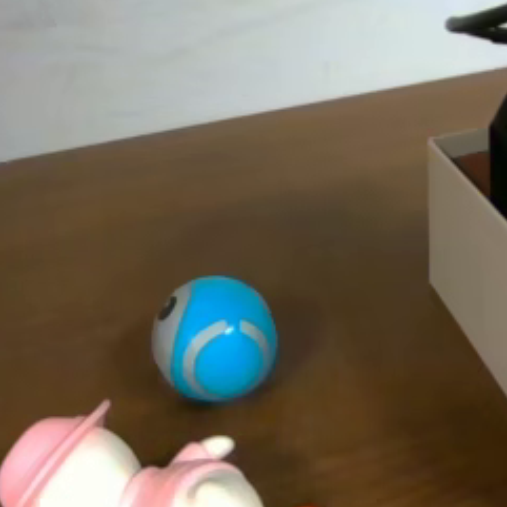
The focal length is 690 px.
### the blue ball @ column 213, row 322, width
Something like 5.6 centimetres.

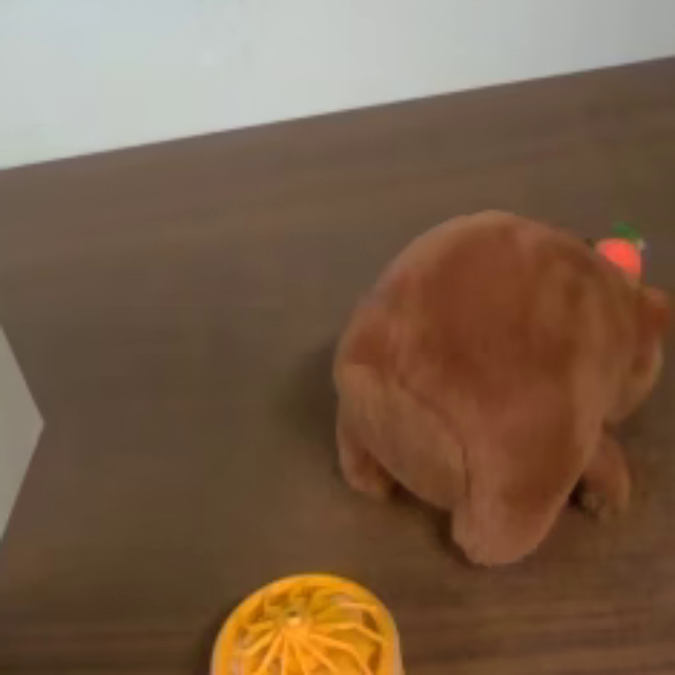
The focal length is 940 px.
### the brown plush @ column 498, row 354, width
Something like 10.1 centimetres.

